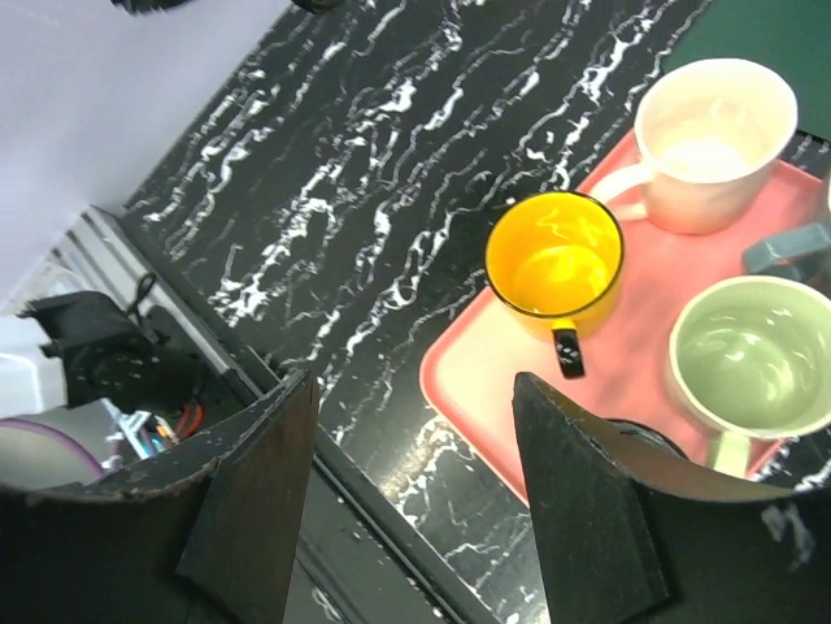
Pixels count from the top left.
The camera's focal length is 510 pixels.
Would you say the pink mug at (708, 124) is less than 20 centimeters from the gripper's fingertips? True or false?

false

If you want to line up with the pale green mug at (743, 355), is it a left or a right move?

Right, no doubt.

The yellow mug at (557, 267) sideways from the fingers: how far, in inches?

4.3 inches right, more or less.

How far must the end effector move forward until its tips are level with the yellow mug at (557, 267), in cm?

That'd be 20.6 centimeters.

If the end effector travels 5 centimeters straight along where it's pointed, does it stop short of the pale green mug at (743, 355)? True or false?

true

